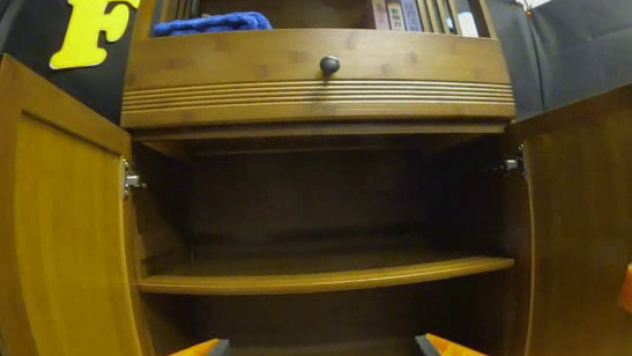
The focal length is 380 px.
How far away from the viewer does the blue cloth located at 212,23 sit (inches)?
=> 20.8 inches
Quick one: the small dark knob located at 329,64 or the spot at pixel 71,62, which is farther out from the camera?
=> the spot at pixel 71,62
What's nearer the camera in this picture, the spot at pixel 538,311 or the spot at pixel 467,57?
=> the spot at pixel 538,311
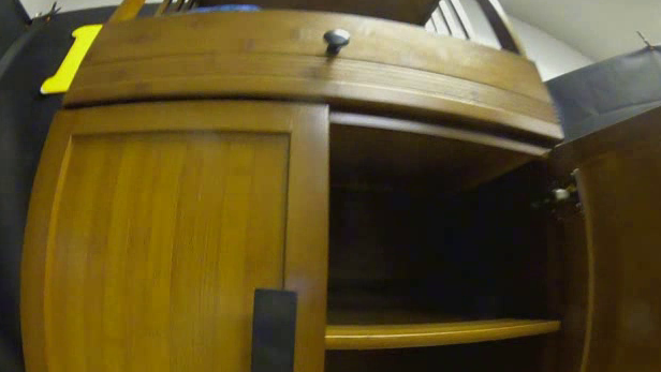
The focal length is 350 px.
How far away from the viewer does the shoe cabinet located at 307,75 sit (inches)?
=> 12.8 inches
Quick one: the spot at pixel 534,298 or the spot at pixel 581,367, which is farther out from the camera?
=> the spot at pixel 534,298
What's nearer the camera in this picture, the spot at pixel 272,53 or the shelf located at 441,332?
=> the shelf located at 441,332
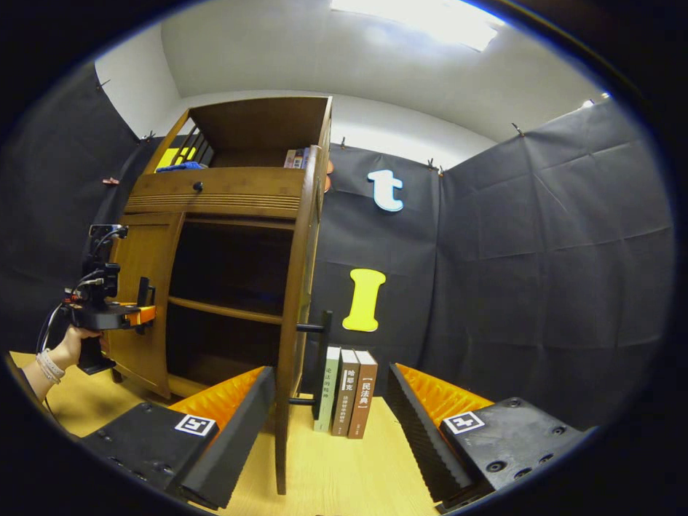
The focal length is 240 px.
How far away from the viewer does the spot at pixel 148,340 sit (inches)?
=> 13.7 inches
Quick one: the spot at pixel 467,338 or the spot at pixel 274,206, which is farther out from the camera?
=> the spot at pixel 467,338
What's nearer the camera in this picture, the spot at pixel 462,387 or the spot at pixel 432,247?
=> the spot at pixel 462,387
